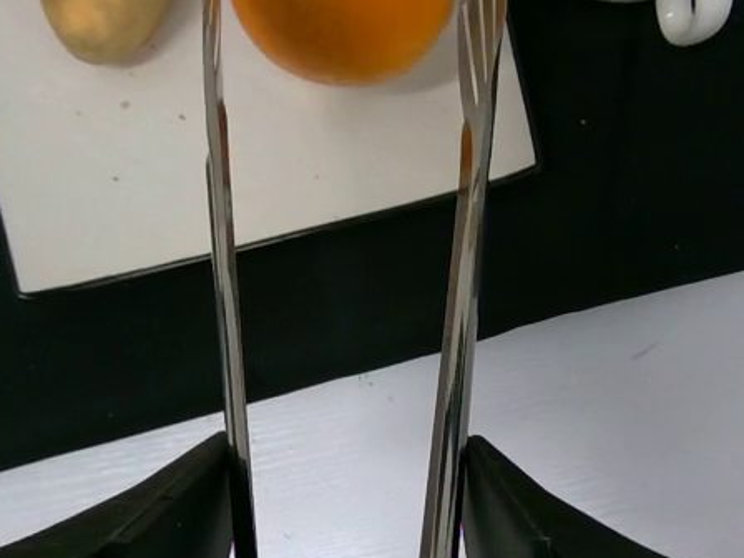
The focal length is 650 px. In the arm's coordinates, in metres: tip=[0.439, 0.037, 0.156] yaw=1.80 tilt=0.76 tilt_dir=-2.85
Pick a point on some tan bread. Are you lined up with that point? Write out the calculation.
Tan bread: pixel (105, 14)
Going straight down, the gripper lands at: (380, 372)
Offset right in the image ≈ -0.096 m
Offset up in the image ≈ 0.133 m
Image right, in the arm's axes = (cos(yaw), sin(yaw)) = (cos(1.80), sin(1.80)) = (-0.227, 0.974)
Image up, in the arm's axes = (-sin(yaw), cos(yaw)) = (-0.974, -0.227)
Move = offset right · image right + offset up · image up = -0.096 · (-0.227, 0.974) + 0.133 · (-0.974, -0.227) = (-0.108, -0.124) m
Target = tip + move = (0.439, 0.037) + (-0.108, -0.124) = (0.331, -0.087) m
Length of the move = √((-0.108)² + (-0.124)²) = 0.164 m
Lined up (within 0.02 m)? 0.164 ≥ 0.02, so no
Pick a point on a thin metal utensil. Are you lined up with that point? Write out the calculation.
Thin metal utensil: pixel (482, 4)
Going straight down, the gripper lands at: (380, 372)
Offset right in the image ≈ 0.038 m
Offset up in the image ≈ 0.140 m
Image right, in the arm's axes = (cos(yaw), sin(yaw)) = (cos(1.80), sin(1.80)) = (-0.227, 0.974)
Image up, in the arm's axes = (-sin(yaw), cos(yaw)) = (-0.974, -0.227)
Move = offset right · image right + offset up · image up = 0.038 · (-0.227, 0.974) + 0.140 · (-0.974, -0.227) = (-0.145, 0.005) m
Target = tip + move = (0.439, 0.037) + (-0.145, 0.005) = (0.294, 0.042) m
Length of the move = √((-0.145)² + 0.005²) = 0.145 m
Lined up (within 0.02 m)? 0.145 ≥ 0.02, so no
